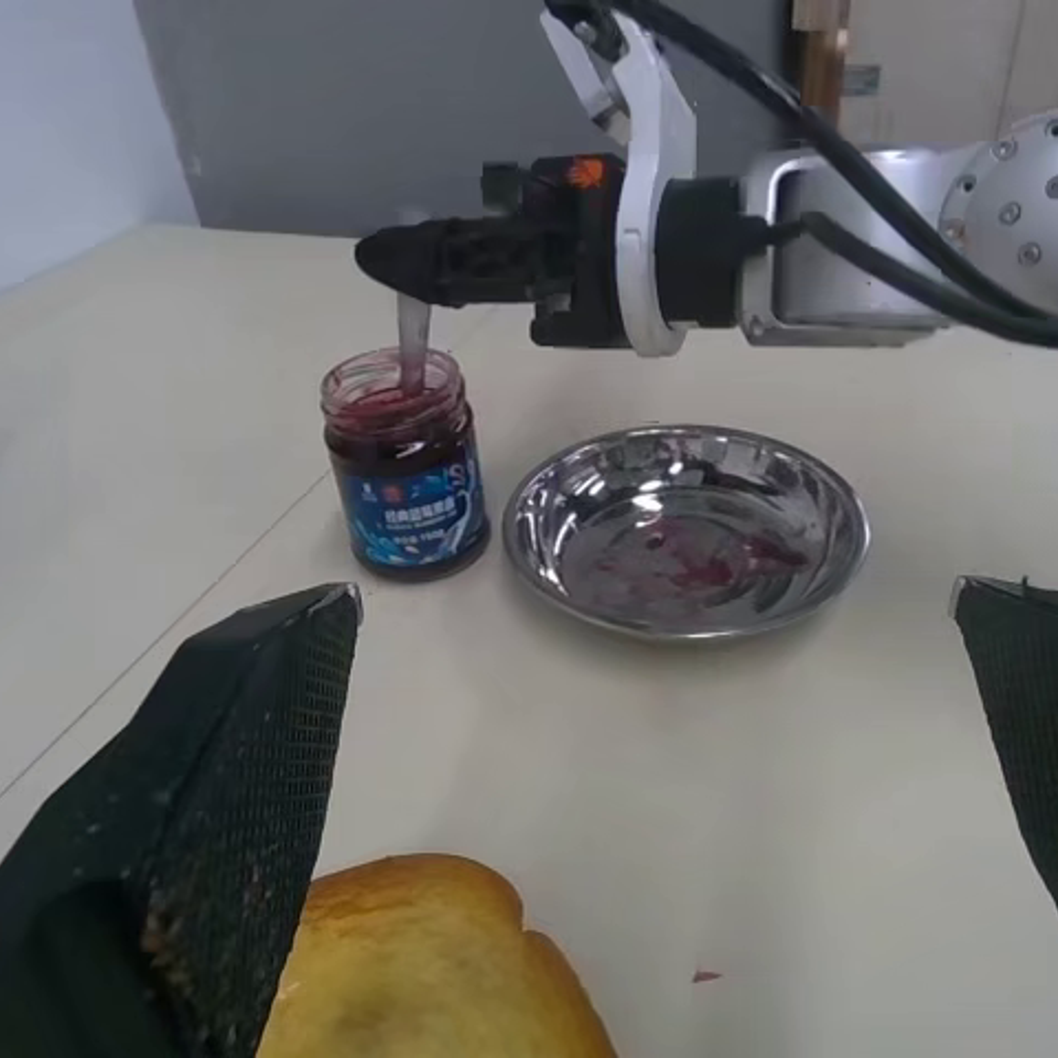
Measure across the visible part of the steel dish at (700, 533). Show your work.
Physical size ≈ 13.7 cm
Edge pixels: (503, 533), (869, 533)
Apparent size = 869 − 503 = 366 px
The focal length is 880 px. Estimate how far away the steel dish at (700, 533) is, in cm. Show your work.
Depth = focal length × physical size ÷ apparent size = 880 × 13.7 ÷ 366 = 32.9 cm
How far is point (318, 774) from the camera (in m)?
0.086
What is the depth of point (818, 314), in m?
0.246
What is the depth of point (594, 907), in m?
0.231
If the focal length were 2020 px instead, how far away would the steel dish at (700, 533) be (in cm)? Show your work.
Depth = focal length × physical size ÷ apparent size = 2020 × 13.7 ÷ 366 = 75.6 cm
